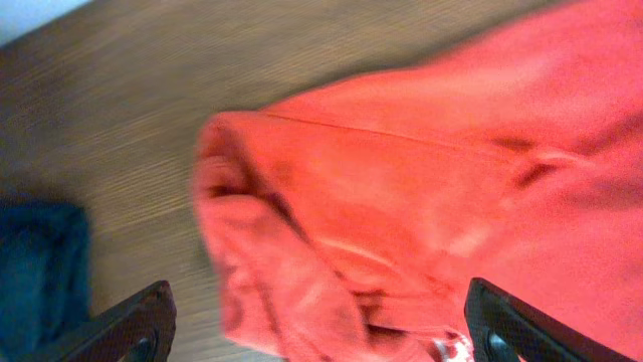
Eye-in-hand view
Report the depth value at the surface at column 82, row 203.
approximately 22.6cm
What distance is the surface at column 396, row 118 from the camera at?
approximately 18.7cm
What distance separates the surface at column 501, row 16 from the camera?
approximately 17.4cm
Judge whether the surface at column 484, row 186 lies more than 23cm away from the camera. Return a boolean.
false
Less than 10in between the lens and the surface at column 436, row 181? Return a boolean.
true
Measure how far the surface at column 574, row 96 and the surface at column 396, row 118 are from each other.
approximately 9.3cm
